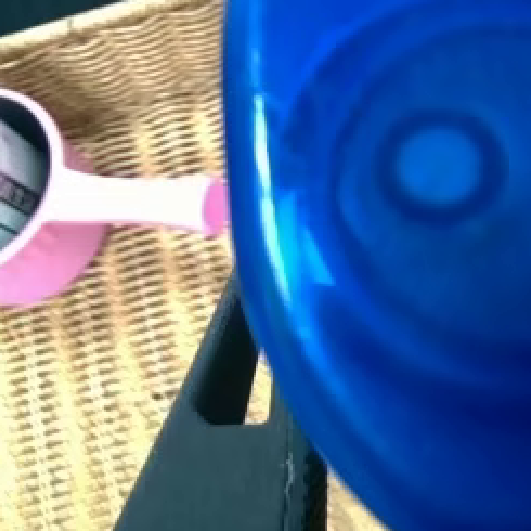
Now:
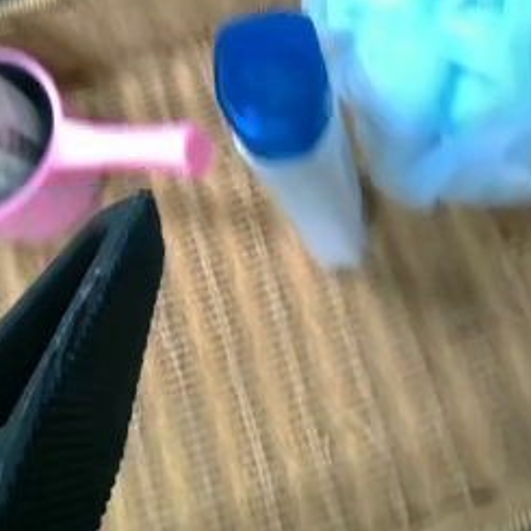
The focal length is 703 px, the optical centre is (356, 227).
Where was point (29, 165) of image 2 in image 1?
[20, 218]
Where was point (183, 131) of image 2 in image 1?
[201, 186]
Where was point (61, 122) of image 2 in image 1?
[61, 170]
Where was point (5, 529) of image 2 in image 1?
on the gripper
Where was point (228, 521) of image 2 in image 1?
out of view
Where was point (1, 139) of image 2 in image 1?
out of view
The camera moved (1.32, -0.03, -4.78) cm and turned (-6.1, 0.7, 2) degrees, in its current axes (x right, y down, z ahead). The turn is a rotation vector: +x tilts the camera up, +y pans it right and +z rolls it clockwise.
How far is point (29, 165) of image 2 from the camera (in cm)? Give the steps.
In image 1: (20, 218)
Lens distortion: small
Corrected for the turn = (20, 218) rotated by (6.1, -0.7, -2) degrees = (6, 155)
Parallax in x = 6 - 29 = -23 px
Pixels from centre = 6 - 356 = -350 px
Depth = (focal length * move right - pixels from centre * move ahead) / parallax = (703 * 1.32 - (-350) * (-4.78)) / (-23) = (927.96 - 1673) / (-23) = -745.04 / (-23) = 32.4 cm
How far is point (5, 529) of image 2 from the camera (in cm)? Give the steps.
In image 1: it moves with the camera, so can't triangulate
Depth by eye: about 6.8 cm
